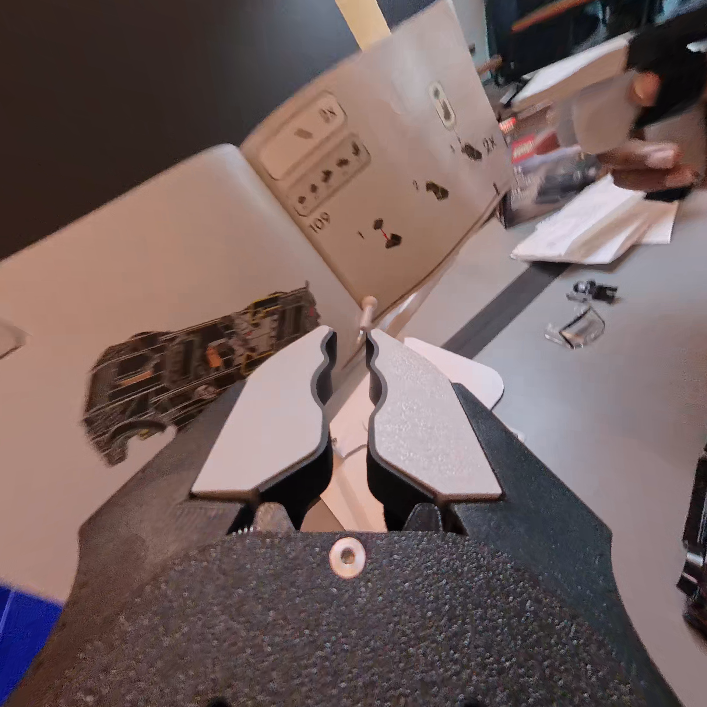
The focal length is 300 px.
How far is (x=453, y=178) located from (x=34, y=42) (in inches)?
8.30

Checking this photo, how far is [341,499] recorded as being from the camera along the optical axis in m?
0.298

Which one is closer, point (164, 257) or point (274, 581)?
point (274, 581)

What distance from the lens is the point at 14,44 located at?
0.360ft

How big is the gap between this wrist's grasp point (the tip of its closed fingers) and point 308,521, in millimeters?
242

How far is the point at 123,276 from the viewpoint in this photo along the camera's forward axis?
11.2 cm

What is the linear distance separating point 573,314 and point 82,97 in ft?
1.424

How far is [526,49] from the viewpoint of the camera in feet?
8.137

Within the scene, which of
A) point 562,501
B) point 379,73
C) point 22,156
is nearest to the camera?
point 562,501

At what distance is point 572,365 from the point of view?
0.996ft

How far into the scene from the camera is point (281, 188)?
16.1cm

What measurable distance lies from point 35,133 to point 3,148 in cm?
1.2

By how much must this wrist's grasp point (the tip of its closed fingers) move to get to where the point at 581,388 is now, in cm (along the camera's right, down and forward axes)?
(22.0, 4.3, 14.1)

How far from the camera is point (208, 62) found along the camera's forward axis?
152 millimetres

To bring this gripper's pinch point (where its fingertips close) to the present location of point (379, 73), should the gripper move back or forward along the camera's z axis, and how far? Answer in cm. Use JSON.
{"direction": "forward", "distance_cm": 2.6}

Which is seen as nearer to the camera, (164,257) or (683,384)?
(164,257)

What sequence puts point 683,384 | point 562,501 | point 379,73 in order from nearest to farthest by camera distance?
point 562,501
point 379,73
point 683,384

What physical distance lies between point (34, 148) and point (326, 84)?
0.427 feet

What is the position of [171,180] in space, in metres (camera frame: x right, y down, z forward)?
(-0.074, -0.070, 0.120)

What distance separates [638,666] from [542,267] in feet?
1.553

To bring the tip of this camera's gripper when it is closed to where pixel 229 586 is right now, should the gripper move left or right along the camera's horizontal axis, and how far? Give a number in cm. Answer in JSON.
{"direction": "left", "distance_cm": 1.8}

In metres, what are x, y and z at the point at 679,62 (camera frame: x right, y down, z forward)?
(0.185, -0.166, 0.169)

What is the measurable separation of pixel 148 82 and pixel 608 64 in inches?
9.71

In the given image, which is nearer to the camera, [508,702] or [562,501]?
[508,702]

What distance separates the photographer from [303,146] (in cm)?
15.7

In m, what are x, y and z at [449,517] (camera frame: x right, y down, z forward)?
(0.020, 0.034, 0.061)

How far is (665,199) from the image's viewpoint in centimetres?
25.0
